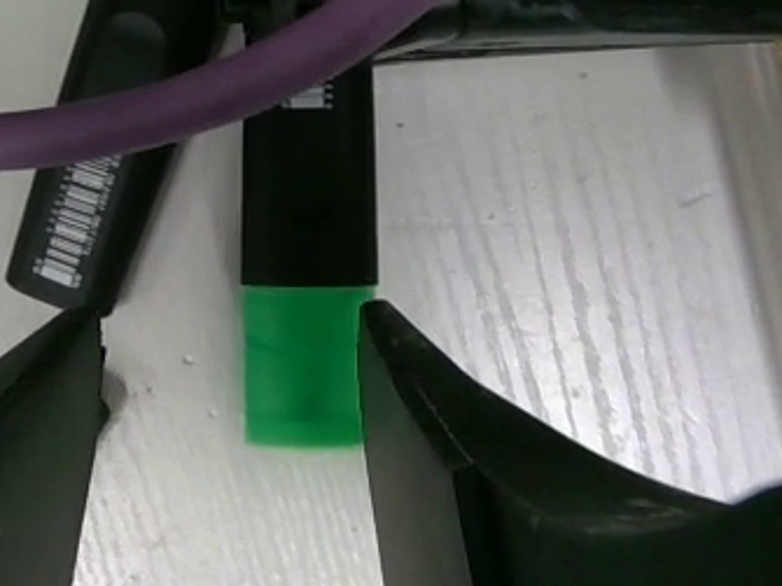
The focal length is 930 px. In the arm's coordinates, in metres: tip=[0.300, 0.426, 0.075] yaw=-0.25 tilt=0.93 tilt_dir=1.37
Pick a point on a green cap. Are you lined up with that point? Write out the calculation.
Green cap: pixel (299, 328)
Spot straight below the gripper: (244, 312)
Offset right in the image ≈ 0.011 m
Offset up in the image ≈ -0.002 m
Image right, in the arm's axes = (cos(yaw), sin(yaw)) = (cos(-0.25), sin(-0.25)) = (0.969, -0.247)
Image up, in the arm's axes = (-sin(yaw), cos(yaw)) = (0.247, 0.969)
Move = offset right · image right + offset up · image up = 0.011 · (0.969, -0.247) + (-0.002) · (0.247, 0.969) = (0.010, -0.005) m
New position = tip + move = (0.300, 0.426) + (0.010, -0.005) = (0.310, 0.421) m
Length of the move = √(0.010² + (-0.005)²) = 0.011 m
Lined up (within 0.02 m)? 0.011 < 0.02, so yes
